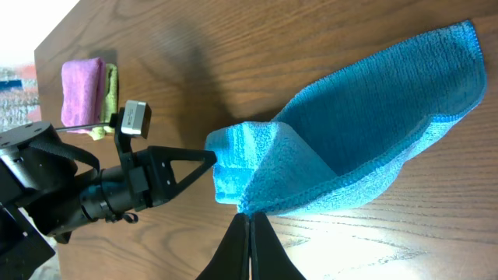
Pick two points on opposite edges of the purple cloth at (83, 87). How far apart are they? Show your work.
True size: about 13.1 cm
Edges: (83, 60), (83, 124)
Apparent size = 124 - 60 = 64 px
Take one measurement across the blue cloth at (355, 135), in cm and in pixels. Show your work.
True size: about 12.6 cm
Edges: (326, 76), (383, 191)
Apparent size = sqrt((383 - 326)^2 + (191 - 76)^2) = 128 px
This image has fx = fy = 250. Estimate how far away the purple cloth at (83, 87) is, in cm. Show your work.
Depth = focal length * true size / apparent size = 250 * 13.1 / 64 = 51.2 cm
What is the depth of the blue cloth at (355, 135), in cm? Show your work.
Depth = focal length * true size / apparent size = 250 * 12.6 / 128 = 24.6 cm
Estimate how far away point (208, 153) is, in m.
0.309
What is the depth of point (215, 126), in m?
0.373
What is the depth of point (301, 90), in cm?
28.7
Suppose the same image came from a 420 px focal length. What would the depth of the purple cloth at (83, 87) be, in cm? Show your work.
Depth = focal length * true size / apparent size = 420 * 13.1 / 64 = 86.0 cm
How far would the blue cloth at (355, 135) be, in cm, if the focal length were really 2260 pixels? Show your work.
Depth = focal length * true size / apparent size = 2260 * 12.6 / 128 = 222.5 cm
